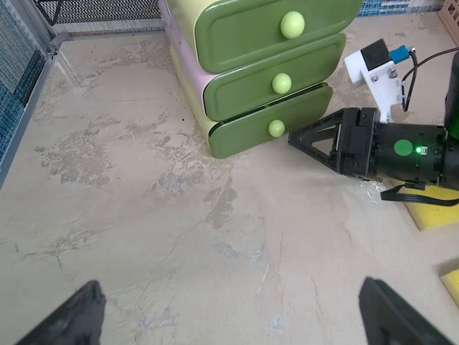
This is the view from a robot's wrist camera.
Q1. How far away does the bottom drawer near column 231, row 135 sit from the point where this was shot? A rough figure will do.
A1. Approximately 367 millimeters.

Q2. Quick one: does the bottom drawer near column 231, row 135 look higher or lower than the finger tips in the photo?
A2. In the photo, the bottom drawer near column 231, row 135 appears higher than the finger tips.

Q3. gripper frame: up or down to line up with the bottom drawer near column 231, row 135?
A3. The gripper should go down.

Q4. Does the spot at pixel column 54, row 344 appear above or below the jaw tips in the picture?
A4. The spot at pixel column 54, row 344 appears below the jaw tips in the picture.

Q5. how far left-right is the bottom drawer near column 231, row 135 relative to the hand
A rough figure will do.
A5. Just about 7 millimeters left.

